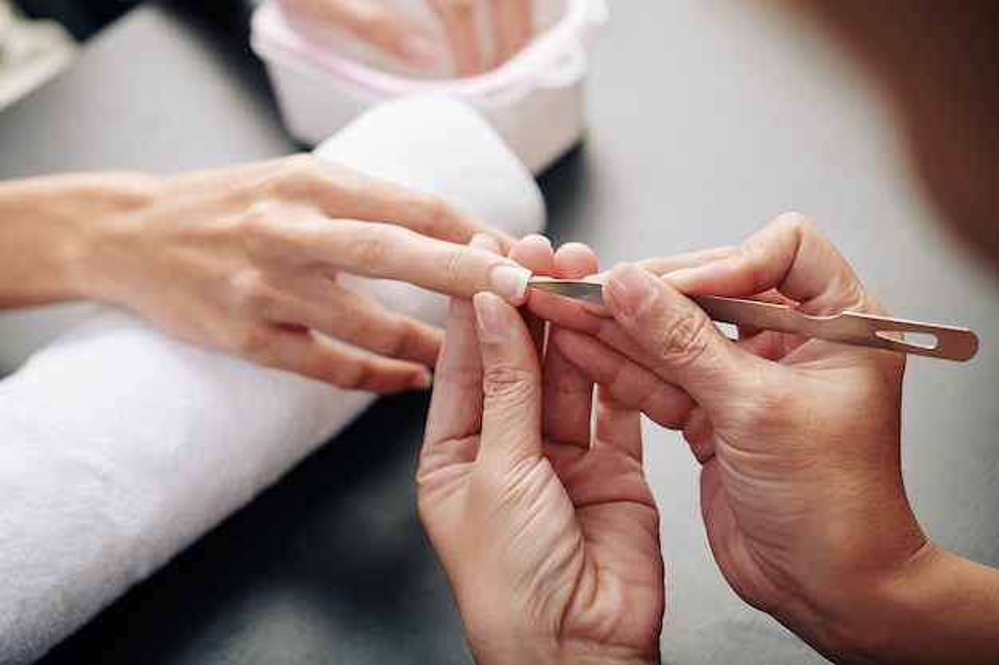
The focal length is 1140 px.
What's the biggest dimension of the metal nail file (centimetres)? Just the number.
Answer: 14.0
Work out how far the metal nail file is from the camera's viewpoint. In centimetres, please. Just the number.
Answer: 35.5
